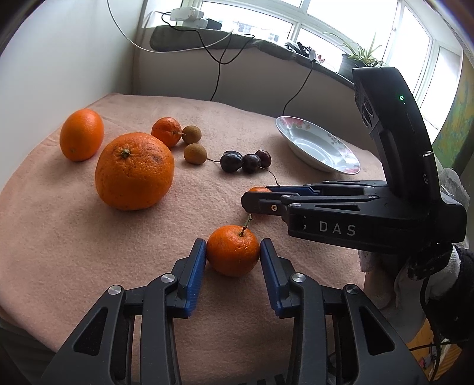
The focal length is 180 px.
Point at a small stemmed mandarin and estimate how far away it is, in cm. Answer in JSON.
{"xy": [233, 250], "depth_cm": 10.7}
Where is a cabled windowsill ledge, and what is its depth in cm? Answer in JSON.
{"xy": [237, 41], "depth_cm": 36.8}
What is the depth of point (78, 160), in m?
0.157
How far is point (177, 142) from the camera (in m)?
0.224
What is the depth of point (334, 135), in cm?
60.2
